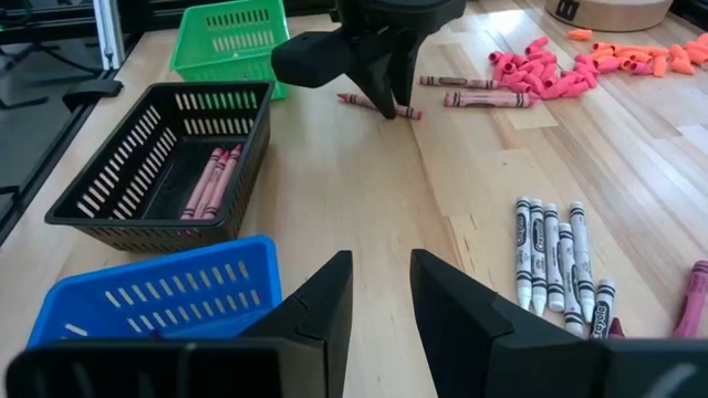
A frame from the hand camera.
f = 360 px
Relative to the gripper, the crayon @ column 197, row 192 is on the left.
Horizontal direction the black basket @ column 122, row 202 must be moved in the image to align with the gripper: right.
